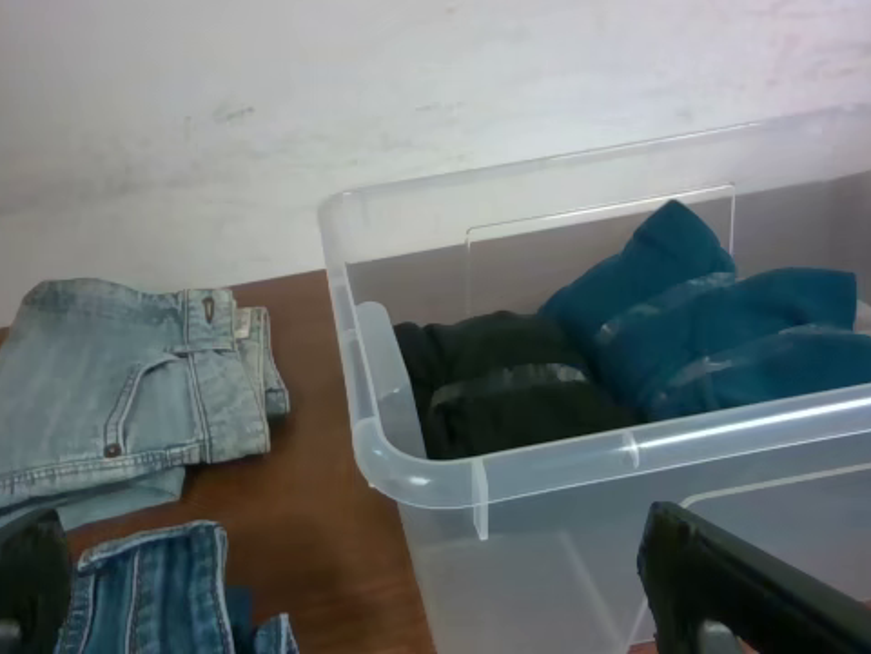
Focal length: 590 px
### What is the separation between the fingertips and the denim seen at (133, 391)? In cm, please. Number only.
33.3

### The gripper must shift which way to line up with the teal garment seen at (674, 329), left or right?
right

### Operator check: the black garment seen at (508, 396) left or right of TCP?
right

### What's the approach-axis offset to the black garment seen at (508, 396) from the fingertips? In cm, please. Number only.
19.3

